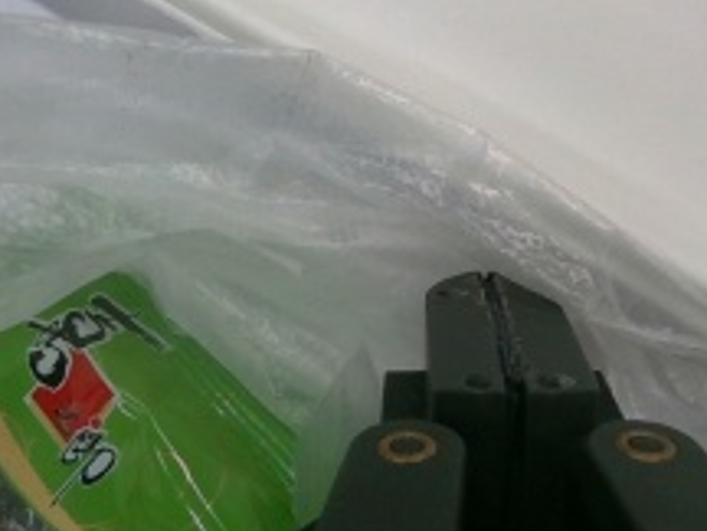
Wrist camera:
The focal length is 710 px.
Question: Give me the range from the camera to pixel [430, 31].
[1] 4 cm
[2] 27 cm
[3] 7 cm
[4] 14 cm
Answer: 4

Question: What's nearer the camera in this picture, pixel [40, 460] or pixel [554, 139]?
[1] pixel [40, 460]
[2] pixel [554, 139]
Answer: 1

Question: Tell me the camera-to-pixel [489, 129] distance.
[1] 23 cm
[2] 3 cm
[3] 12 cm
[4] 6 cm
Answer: 3

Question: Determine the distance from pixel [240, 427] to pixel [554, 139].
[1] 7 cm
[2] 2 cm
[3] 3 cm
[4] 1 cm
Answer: 1

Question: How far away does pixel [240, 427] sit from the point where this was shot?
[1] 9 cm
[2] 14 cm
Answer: 1

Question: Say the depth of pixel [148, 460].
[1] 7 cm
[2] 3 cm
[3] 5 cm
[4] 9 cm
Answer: 4

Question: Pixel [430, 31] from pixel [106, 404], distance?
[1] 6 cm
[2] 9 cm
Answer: 2

